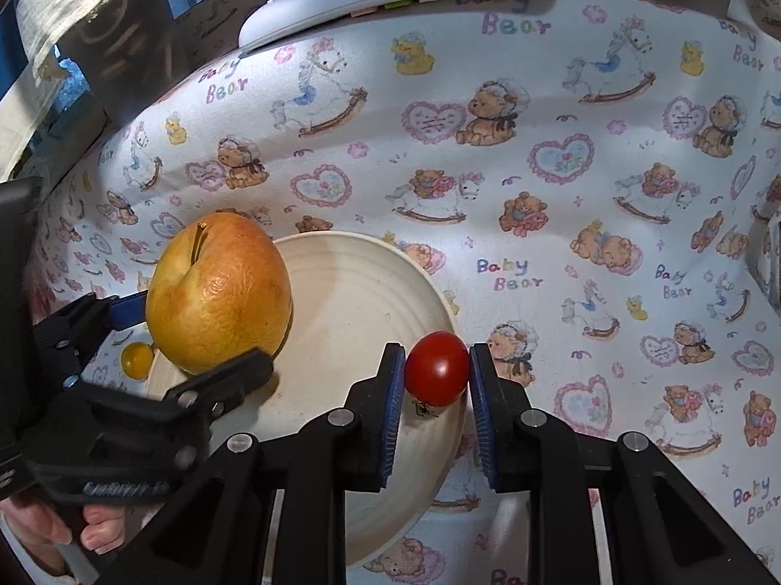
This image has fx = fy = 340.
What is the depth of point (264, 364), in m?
0.117
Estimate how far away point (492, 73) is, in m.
0.122
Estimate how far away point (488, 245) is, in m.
0.208
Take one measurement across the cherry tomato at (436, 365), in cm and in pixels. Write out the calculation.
Actual size ~ 2.7 cm
Edges: (436, 331), (436, 406)
Apparent size = 406 - 331 = 75 px
